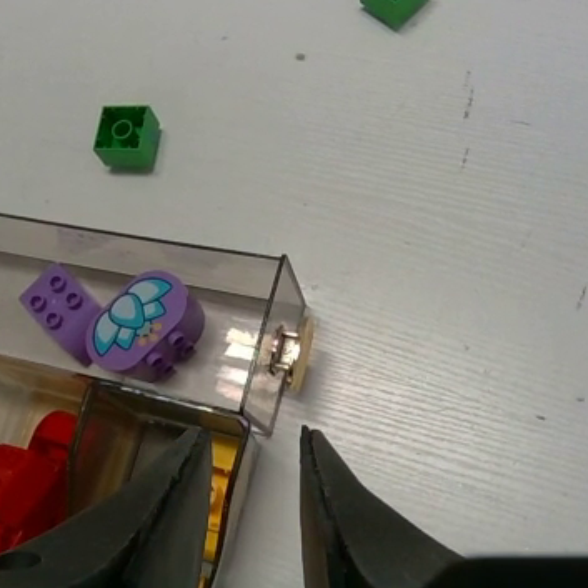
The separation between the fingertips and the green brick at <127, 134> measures 31.1 cm.
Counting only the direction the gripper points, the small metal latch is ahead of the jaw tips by 13.1 cm.
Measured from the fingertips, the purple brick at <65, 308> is 26.1 cm away.
